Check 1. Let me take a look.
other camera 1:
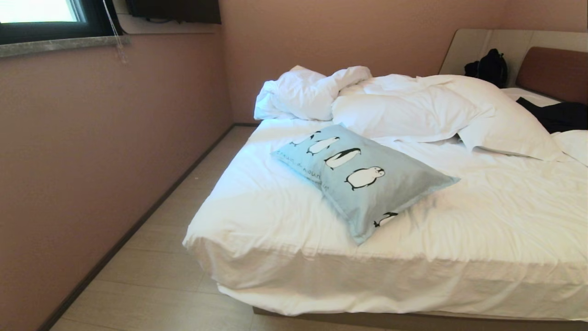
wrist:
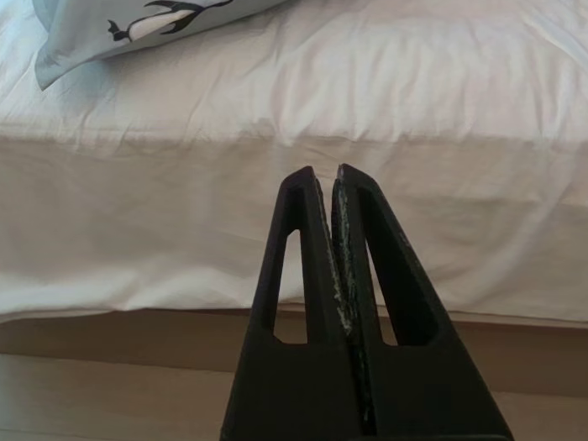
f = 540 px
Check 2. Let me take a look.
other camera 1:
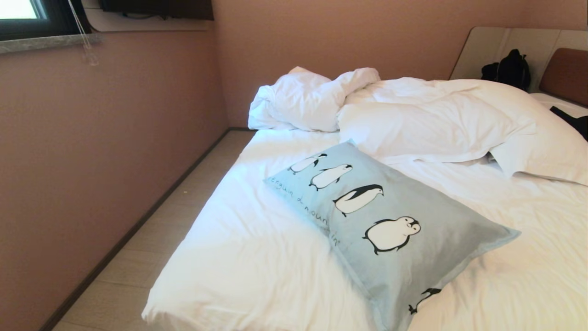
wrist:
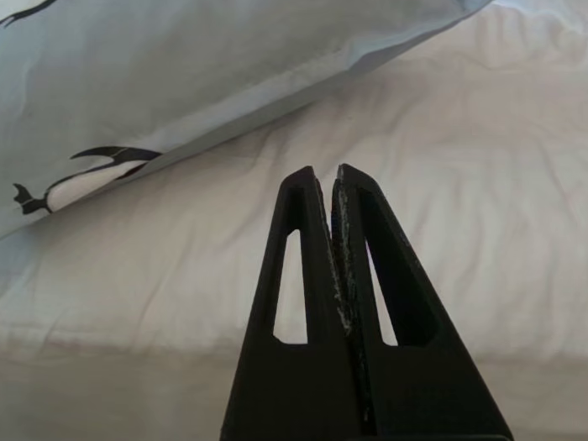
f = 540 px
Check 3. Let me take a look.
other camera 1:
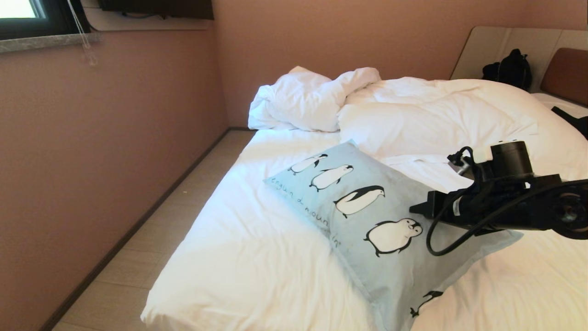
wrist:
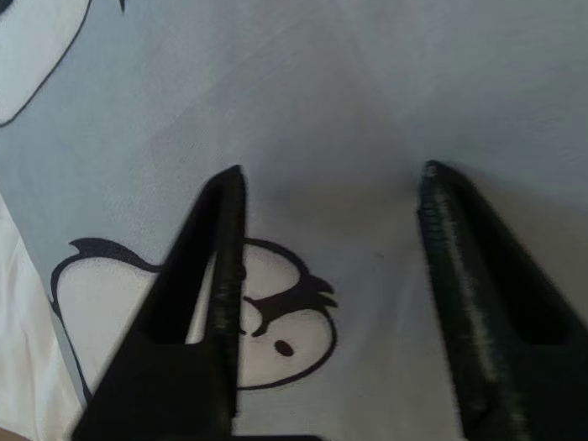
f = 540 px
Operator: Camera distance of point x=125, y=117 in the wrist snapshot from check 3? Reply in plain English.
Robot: Close to 14.6 centimeters.
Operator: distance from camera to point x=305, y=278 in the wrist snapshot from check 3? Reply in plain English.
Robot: About 13.3 centimeters.
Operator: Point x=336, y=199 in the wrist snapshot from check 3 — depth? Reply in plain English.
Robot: The depth is 12.7 centimeters.
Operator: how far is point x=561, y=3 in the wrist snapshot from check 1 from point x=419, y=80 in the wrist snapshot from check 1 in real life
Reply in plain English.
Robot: The distance is about 23.3 centimeters.
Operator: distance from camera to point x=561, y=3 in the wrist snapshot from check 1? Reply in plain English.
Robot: The camera is 59.4 centimeters from point x=561, y=3 in the wrist snapshot from check 1.
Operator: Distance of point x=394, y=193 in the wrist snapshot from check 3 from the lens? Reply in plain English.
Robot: Maybe 12.4 centimeters.
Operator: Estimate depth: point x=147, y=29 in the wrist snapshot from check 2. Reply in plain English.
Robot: I'd estimate 32.0 centimeters.
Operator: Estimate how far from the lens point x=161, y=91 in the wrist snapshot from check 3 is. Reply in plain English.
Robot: Roughly 13.7 centimeters.
